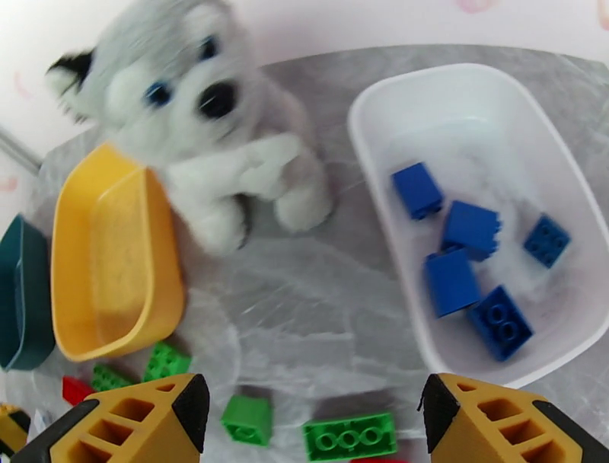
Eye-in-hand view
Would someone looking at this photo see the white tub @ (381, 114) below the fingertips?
no
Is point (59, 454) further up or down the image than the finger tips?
down
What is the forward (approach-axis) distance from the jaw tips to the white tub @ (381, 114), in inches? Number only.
8
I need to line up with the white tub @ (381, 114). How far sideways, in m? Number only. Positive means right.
+0.06
